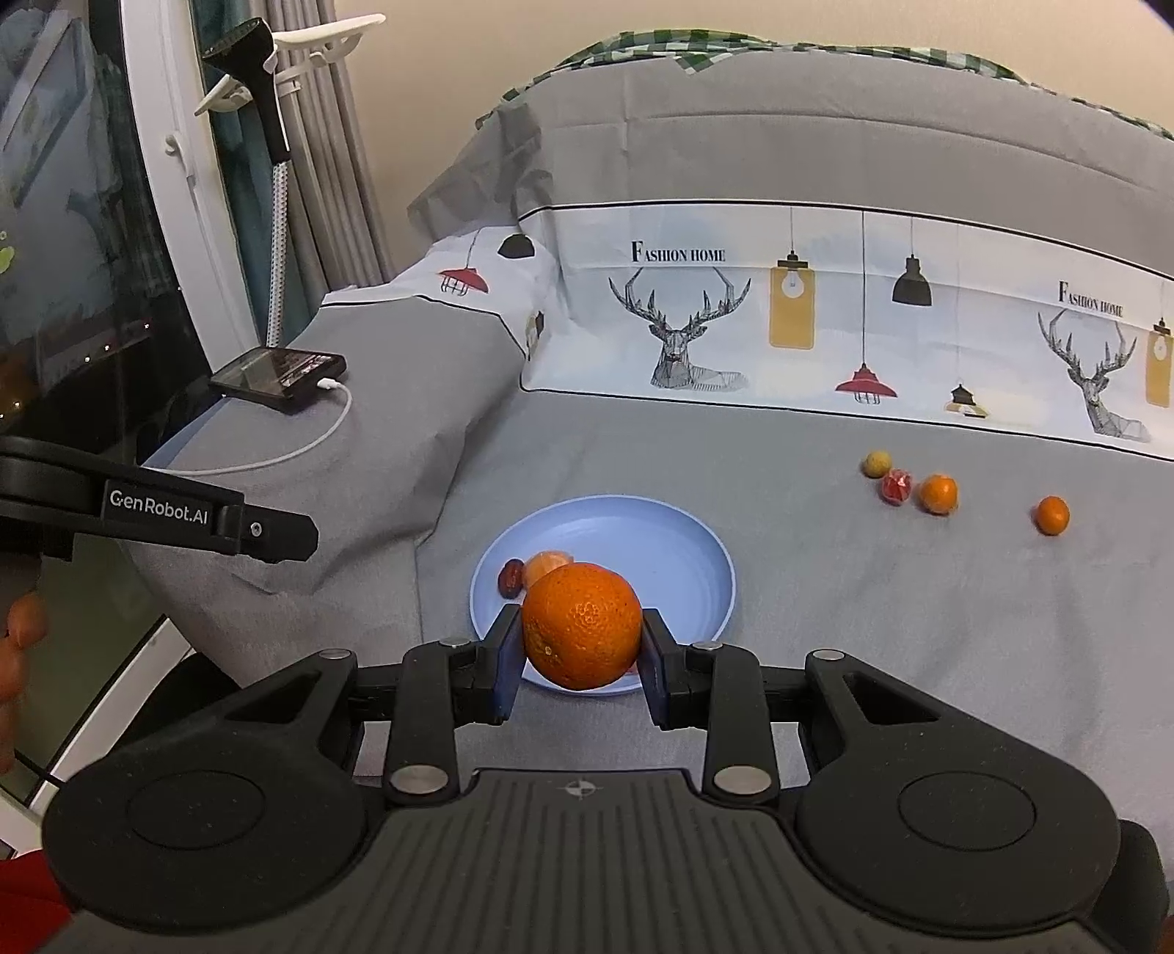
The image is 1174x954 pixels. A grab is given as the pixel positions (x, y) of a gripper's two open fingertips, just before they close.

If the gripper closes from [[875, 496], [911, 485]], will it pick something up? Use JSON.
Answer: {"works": true}

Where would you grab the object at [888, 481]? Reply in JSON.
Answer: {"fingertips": [[879, 476], [914, 509]]}

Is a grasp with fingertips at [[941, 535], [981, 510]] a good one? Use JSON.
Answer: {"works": false, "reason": "misses"}

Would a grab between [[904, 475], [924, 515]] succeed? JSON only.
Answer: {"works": false, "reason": "slips"}

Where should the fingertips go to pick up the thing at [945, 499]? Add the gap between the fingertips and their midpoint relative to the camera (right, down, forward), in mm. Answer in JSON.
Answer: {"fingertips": [[916, 484], [961, 516]], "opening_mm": 58, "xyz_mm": [330, 7, 436]}

